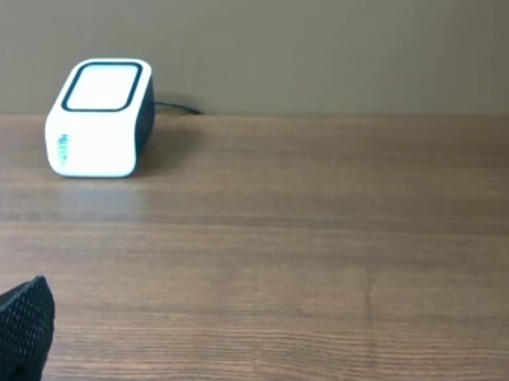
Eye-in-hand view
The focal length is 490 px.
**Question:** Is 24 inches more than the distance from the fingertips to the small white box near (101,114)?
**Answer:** yep

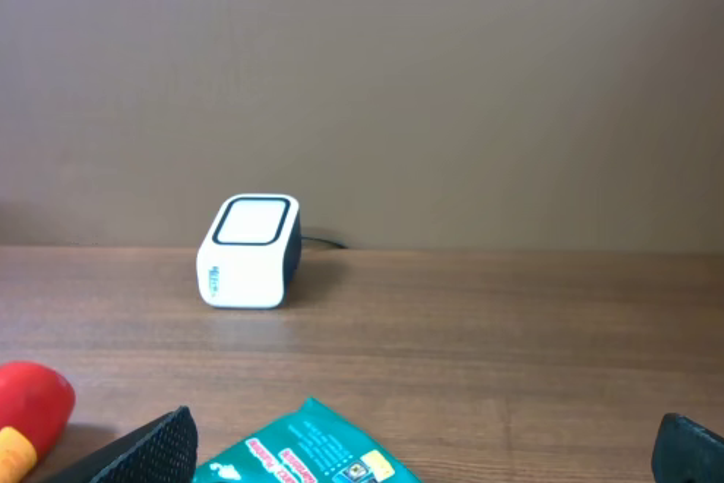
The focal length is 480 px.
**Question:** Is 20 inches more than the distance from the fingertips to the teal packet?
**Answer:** yep

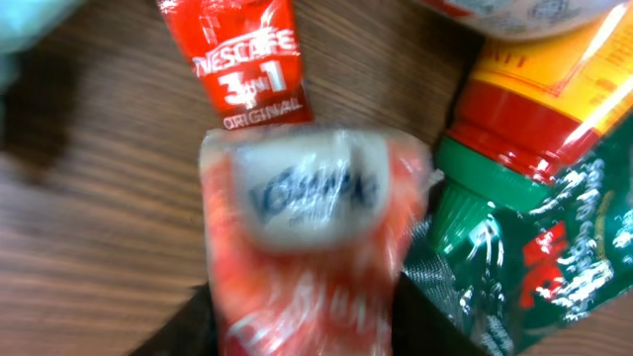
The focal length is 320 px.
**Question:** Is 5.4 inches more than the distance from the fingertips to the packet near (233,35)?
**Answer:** yep

